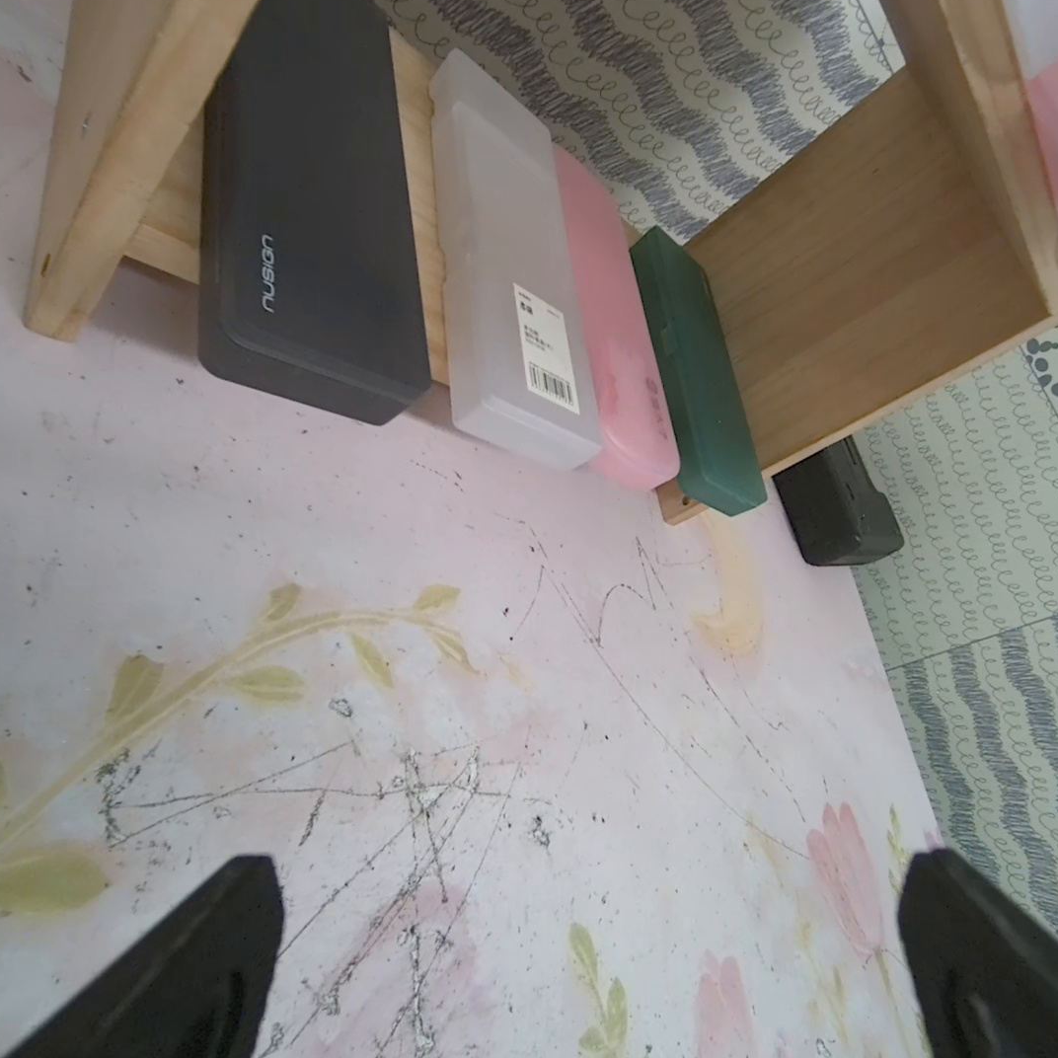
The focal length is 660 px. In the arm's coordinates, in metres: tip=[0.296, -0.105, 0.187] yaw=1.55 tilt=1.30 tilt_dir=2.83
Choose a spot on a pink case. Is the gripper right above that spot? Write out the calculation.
Pink case: pixel (604, 345)
Going straight down, the gripper lands at: (166, 1005)
Offset right in the picture ≈ 0.085 m
Offset up in the picture ≈ 0.275 m
Picture right, in the arm's axes = (cos(yaw), sin(yaw)) = (cos(1.55), sin(1.55)) = (0.021, 1.000)
Picture up, in the arm's axes = (-sin(yaw), cos(yaw)) = (-1.000, 0.021)
Move = offset right × picture right + offset up × picture up = 0.085 × (0.021, 1.000) + 0.275 × (-1.000, 0.021) = (-0.273, 0.091) m
Goal = tip + move = (0.296, -0.105) + (-0.273, 0.091) = (0.023, -0.014) m
Distance to move = √((-0.273)² + 0.091²) = 0.288 m
Lined up (within 0.02 m)? 0.288 ≥ 0.02, so no
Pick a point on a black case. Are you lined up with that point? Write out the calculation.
Black case: pixel (312, 202)
Going straight down, the gripper lands at: (166, 1005)
Offset right in the picture ≈ -0.065 m (measured parallel to the ground, though from here the point appears right of the landing spot)
Offset up in the picture ≈ 0.198 m
Picture right, in the arm's axes = (cos(yaw), sin(yaw)) = (cos(1.55), sin(1.55)) = (0.021, 1.000)
Picture up, in the arm's axes = (-sin(yaw), cos(yaw)) = (-1.000, 0.021)
Move = offset right × picture right + offset up × picture up = -0.065 × (0.021, 1.000) + 0.198 × (-1.000, 0.021) = (-0.199, -0.061) m
Goal = tip + move = (0.296, -0.105) + (-0.199, -0.061) = (0.097, -0.166) m
Distance to move = √((-0.199)² + (-0.061)²) = 0.208 m
Lined up (within 0.02 m)? 0.208 ≥ 0.02, so no
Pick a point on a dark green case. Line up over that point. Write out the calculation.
Dark green case: pixel (694, 369)
Going straight down, the gripper lands at: (166, 1005)
Offset right in the picture ≈ 0.166 m
Offset up in the picture ≈ 0.326 m
Picture right, in the arm's axes = (cos(yaw), sin(yaw)) = (cos(1.55), sin(1.55)) = (0.021, 1.000)
Picture up, in the arm's axes = (-sin(yaw), cos(yaw)) = (-1.000, 0.021)
Move = offset right × picture right + offset up × picture up = 0.166 × (0.021, 1.000) + 0.326 × (-1.000, 0.021) = (-0.323, 0.173) m
Goal = tip + move = (0.296, -0.105) + (-0.323, 0.173) = (-0.027, 0.068) m
Distance to move = √((-0.323)² + 0.173²) = 0.366 m
Lined up to begin with (within 0.02 m)? 0.366 ≥ 0.02, so no
